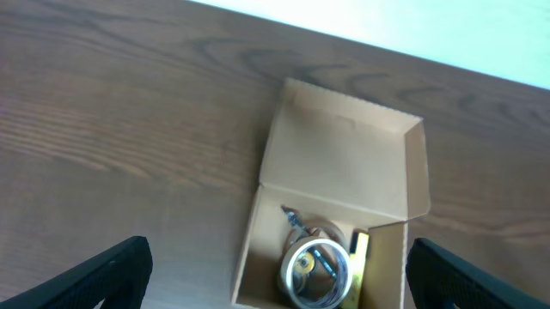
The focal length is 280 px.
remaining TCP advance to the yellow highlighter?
24.8 cm.

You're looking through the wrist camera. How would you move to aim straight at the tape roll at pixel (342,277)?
8.6 cm to the right, then 23.8 cm down.

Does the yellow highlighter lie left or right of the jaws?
Right.

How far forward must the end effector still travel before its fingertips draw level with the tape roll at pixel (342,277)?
19.0 cm.

